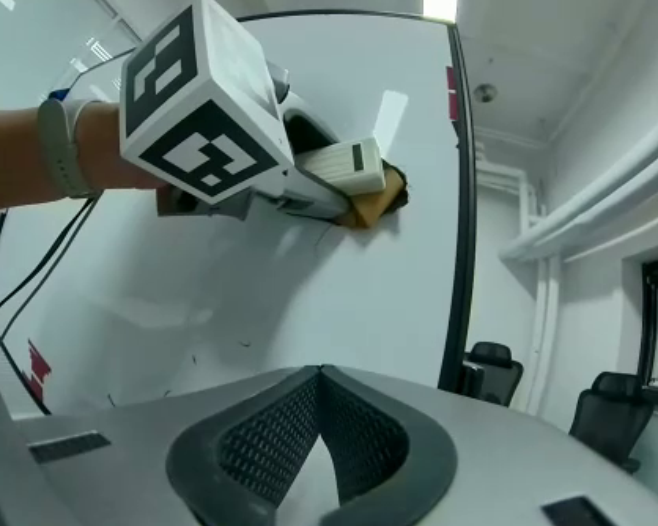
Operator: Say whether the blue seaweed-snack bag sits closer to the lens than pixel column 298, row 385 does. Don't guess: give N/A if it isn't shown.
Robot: N/A
Operator: What distance is pixel column 334, row 38 from the camera at?
Robot: The camera is separated from pixel column 334, row 38 by 299 mm.
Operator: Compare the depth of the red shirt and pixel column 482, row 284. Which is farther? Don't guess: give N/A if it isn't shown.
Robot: N/A
